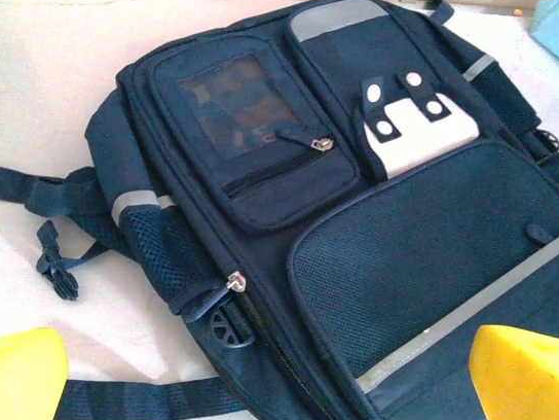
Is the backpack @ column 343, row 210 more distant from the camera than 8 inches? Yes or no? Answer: yes
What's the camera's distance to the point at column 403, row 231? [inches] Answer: roughly 11.7 inches
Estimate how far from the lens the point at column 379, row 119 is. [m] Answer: roughly 0.347 meters
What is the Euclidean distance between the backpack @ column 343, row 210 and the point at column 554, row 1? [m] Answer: roughly 0.517 meters
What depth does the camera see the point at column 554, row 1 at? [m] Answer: roughly 0.562 meters
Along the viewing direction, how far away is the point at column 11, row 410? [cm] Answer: roughly 7.5 centimeters
